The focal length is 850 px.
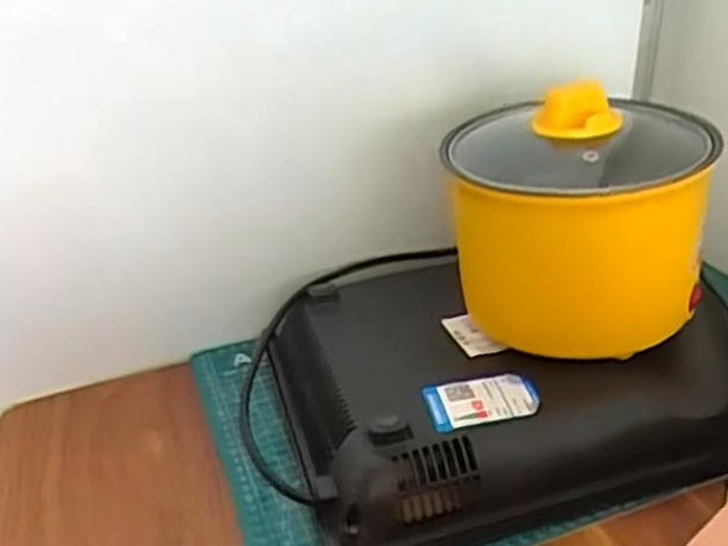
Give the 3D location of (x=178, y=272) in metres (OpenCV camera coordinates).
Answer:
(-0.151, 0.000, 0.698)

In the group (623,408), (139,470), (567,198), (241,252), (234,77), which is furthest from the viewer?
(241,252)

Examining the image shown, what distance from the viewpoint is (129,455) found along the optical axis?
0.60 m

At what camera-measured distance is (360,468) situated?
1.552 feet

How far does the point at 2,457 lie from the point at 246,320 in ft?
0.72

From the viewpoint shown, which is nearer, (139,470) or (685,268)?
(685,268)

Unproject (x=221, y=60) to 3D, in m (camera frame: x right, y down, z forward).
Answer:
(-0.062, -0.093, 0.374)

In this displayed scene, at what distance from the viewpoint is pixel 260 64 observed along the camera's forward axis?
1.270ft

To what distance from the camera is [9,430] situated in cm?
64.0

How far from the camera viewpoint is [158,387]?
0.64 metres

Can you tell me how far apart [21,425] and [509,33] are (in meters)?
0.45

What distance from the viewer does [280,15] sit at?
309 mm

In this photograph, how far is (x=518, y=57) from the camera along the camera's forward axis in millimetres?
545

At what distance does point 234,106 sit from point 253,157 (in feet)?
0.27

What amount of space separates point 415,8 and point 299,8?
0.335ft

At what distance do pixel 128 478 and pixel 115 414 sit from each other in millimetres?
56

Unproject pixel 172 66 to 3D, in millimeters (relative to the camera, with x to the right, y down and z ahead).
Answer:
(-84, -91, 376)

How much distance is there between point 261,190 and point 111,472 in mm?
223

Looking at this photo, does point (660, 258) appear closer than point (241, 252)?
Yes

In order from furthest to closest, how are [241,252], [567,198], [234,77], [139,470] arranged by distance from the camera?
[241,252]
[139,470]
[567,198]
[234,77]

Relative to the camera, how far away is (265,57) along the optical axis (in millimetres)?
370

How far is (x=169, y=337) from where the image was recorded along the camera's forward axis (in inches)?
31.41
